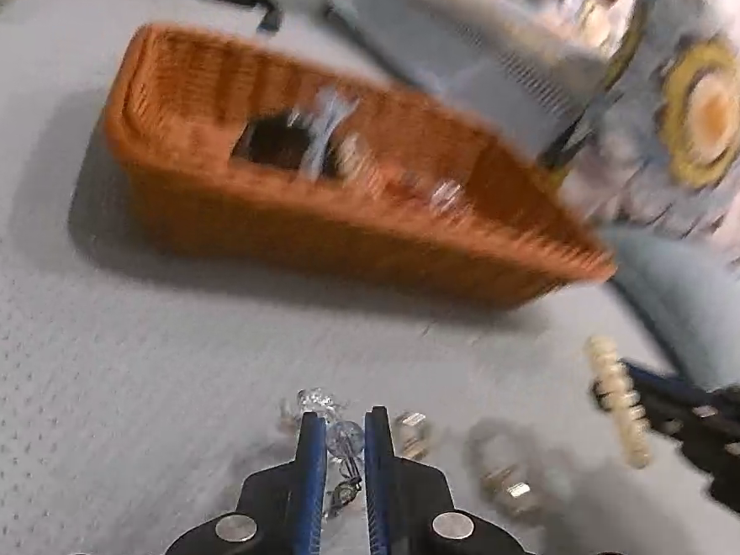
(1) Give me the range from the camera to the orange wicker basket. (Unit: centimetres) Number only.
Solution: 31.1
